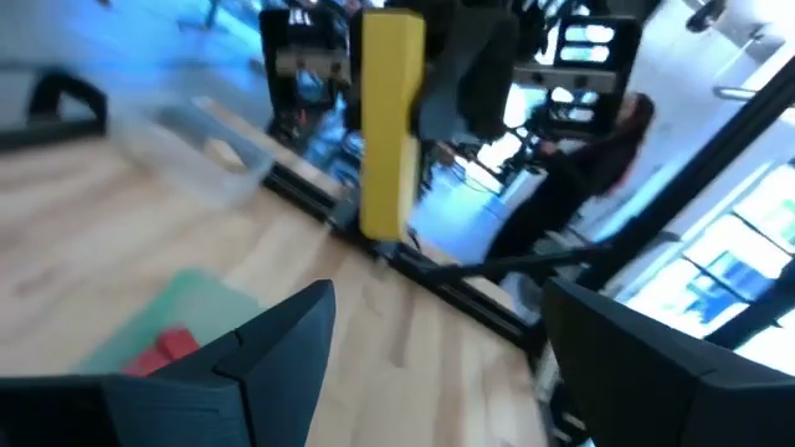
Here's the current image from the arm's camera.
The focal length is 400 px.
Q1. In the gripper frame, how far must I translate up or down so I'm aligned with the yellow wedge block?
A1. 6.2 cm up

Q2. The yellow wedge block — how far ahead of the fingertips along the approach axis?
A2. ~3.6 cm

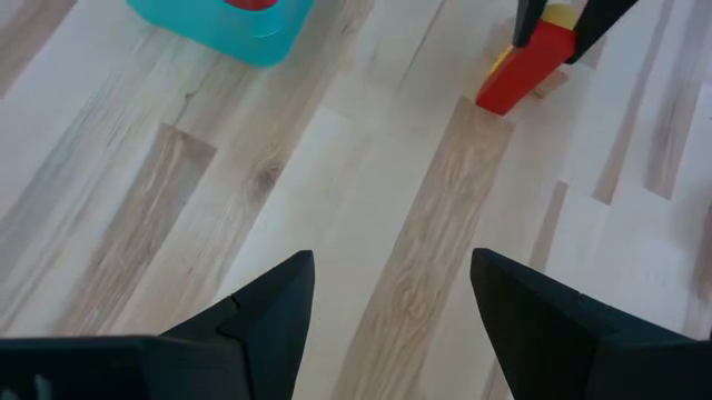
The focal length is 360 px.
Q3. In the gripper frame, how far must I translate up or down so I'm aligned with the red bar block near [535, 60]?
A3. 6.3 cm up

Q4. The red bar block near [535, 60] — how far ahead of the fingertips along the approach axis?
A4. ~13.1 cm

